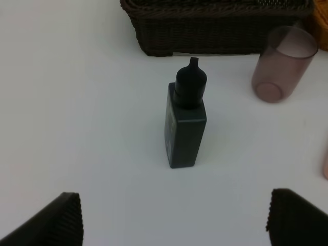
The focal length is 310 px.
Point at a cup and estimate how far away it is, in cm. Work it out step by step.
Pixel: (283, 63)
Opposite edges: (262, 52), (301, 76)
Span in the image = √((301 - 262)² + (76 - 52)²) = 46 px
Actual span ≈ 6.5 cm
Depth = focal length × actual span / span in the image = 310 × 6.5 / 46 = 43.8 cm
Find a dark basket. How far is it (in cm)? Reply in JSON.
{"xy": [215, 23], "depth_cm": 48.1}
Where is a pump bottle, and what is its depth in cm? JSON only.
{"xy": [185, 119], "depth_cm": 33.0}
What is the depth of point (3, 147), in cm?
41.7
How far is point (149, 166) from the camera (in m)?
0.412
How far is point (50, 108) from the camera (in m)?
0.462
